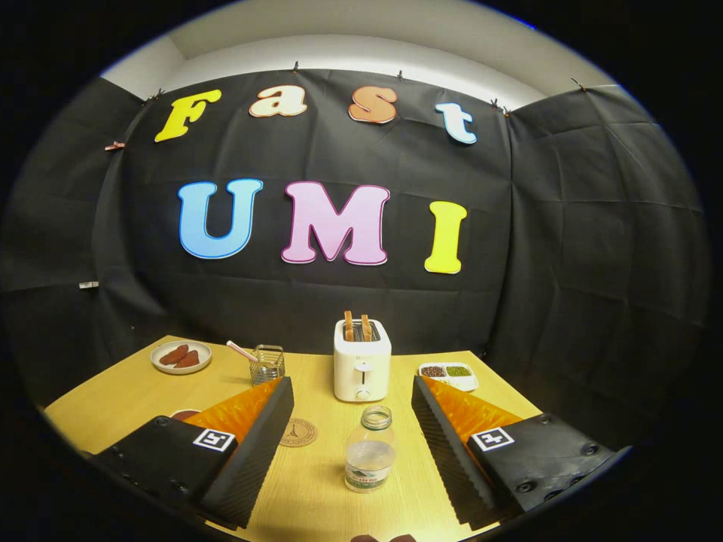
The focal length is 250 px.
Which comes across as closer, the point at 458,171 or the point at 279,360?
the point at 279,360

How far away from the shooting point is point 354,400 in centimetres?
46.7

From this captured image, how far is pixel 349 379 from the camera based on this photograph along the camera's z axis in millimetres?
465

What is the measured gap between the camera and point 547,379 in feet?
2.236

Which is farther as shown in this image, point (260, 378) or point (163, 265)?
point (163, 265)

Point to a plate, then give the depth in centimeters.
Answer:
(181,357), 52.9 centimeters

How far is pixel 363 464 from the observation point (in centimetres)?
20.0

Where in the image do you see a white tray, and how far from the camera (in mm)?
(453,376), 566 mm

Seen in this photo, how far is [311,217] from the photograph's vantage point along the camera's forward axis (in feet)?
2.466

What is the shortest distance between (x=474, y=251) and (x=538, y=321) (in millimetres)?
427

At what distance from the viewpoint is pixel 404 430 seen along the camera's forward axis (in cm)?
38.2

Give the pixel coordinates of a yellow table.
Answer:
(126,395)

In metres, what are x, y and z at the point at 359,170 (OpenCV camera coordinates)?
(-0.005, -0.389, 0.769)

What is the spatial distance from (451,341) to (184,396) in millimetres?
912

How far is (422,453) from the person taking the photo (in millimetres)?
307

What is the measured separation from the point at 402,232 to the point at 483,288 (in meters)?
0.418

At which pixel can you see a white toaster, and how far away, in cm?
(361, 363), 46.1 cm

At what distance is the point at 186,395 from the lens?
1.302 ft

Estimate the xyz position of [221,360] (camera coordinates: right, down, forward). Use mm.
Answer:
(-424, 305, 612)

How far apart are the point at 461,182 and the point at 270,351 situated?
3.063ft

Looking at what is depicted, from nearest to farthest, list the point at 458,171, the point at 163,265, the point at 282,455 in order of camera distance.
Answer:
the point at 282,455, the point at 163,265, the point at 458,171

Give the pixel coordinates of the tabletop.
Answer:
[306,490]
